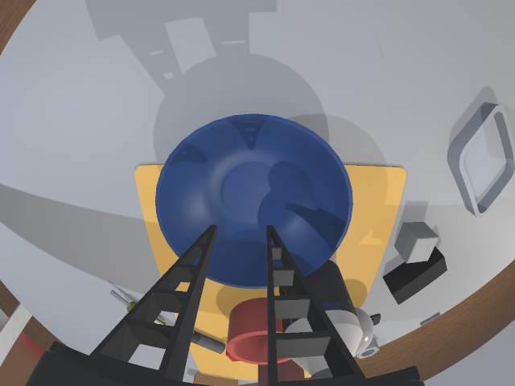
what sideways move puts the gripper in line with the bowl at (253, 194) (cm)? Leave out the unit. Positive means right.
0.5
Is the battery or the point at (121, 235) nearer my end effector?
point at (121, 235)
For the gripper to line up with the block at (415, 241), what vertical move in the gripper's frame is needed (cm)? Leave out the unit. Count down as positive.
3.9
What is the forward (approach-axis) distance from the jaw tips to the block at (414, 276) (cm)? Leave out the unit.
3.5
